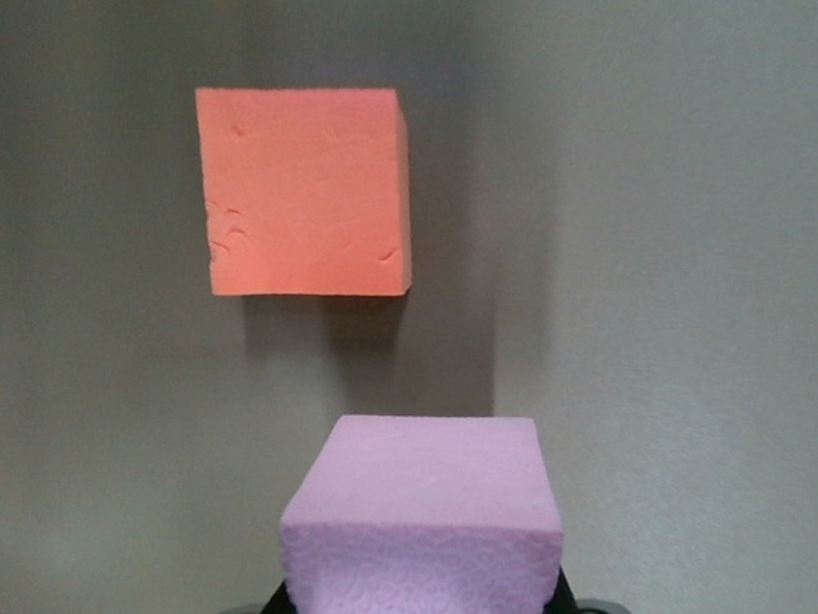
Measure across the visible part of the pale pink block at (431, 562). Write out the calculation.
Real span ≈ 5.9 cm
Edges: (284, 562), (558, 562)
Span in pixels = 558 - 284 = 274 px
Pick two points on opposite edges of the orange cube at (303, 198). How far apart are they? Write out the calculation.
Real span ≈ 6.2 cm
Edges: (303, 90), (303, 293)
Span in pixels = 293 - 90 = 203 px
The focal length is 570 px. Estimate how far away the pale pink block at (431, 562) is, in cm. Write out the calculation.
Depth = focal length × real span / span in pixels = 570 × 5.9 / 274 = 12.3 cm
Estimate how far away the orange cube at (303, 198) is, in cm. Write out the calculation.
Depth = focal length × real span / span in pixels = 570 × 6.2 / 203 = 17.4 cm
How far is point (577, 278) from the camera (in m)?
0.23
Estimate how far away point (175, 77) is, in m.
0.24
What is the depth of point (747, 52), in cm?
21.3
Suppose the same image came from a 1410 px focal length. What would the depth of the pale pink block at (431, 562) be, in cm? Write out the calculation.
Depth = focal length × real span / span in pixels = 1410 × 5.9 / 274 = 30.4 cm
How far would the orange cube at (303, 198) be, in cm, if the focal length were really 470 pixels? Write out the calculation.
Depth = focal length × real span / span in pixels = 470 × 6.2 / 203 = 14.4 cm
